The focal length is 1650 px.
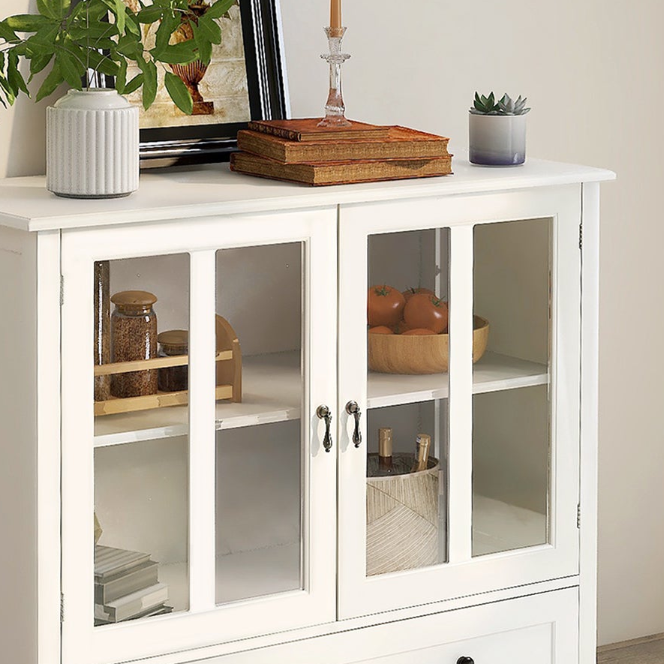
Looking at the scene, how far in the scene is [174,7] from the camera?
2.59 meters

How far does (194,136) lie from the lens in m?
2.84

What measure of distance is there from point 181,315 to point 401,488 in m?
0.53

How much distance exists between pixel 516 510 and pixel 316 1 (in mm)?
987

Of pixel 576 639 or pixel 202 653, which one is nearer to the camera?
pixel 202 653

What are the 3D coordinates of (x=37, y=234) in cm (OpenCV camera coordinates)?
(-41, -14, 230)

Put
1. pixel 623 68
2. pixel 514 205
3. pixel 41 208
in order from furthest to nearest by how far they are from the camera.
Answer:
pixel 623 68
pixel 514 205
pixel 41 208

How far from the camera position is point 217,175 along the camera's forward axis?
278cm

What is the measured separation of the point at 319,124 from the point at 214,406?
543mm

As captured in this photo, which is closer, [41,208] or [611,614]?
[41,208]

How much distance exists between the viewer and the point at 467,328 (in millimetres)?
2785

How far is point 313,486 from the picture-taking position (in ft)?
8.64

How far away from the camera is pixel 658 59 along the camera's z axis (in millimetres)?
3516

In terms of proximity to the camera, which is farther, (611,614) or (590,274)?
(611,614)

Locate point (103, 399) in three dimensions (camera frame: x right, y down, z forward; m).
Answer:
(-0.34, 0.10, 2.41)

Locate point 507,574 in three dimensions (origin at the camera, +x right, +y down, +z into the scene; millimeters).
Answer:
(306, 422, 2875)

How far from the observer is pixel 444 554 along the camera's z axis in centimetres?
280

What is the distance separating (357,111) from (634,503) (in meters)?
1.13

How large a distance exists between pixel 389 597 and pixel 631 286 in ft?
3.67

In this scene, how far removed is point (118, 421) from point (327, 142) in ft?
1.93

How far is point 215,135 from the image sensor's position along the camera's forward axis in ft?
9.41

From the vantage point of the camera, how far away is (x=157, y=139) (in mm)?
2798

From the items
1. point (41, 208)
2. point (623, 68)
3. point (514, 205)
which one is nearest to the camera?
point (41, 208)
